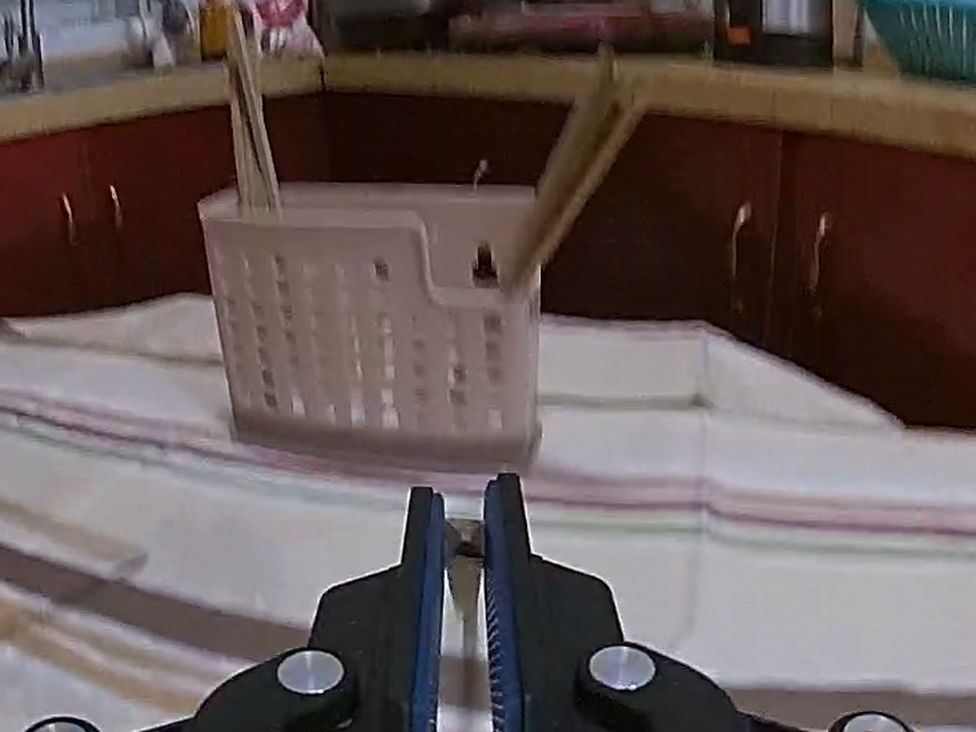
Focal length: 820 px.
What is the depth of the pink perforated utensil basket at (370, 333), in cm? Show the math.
Physical span ≈ 15.6 cm
Edges: (366, 454), (370, 186)
Span in pixels = √((370 - 366)² + (454 - 186)²) = 268 px
Depth = focal length · physical span / span in pixels = 820 · 15.6 / 268 = 47.7 cm
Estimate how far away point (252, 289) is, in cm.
45.0
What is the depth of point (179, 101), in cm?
102.6
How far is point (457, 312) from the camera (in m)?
0.42
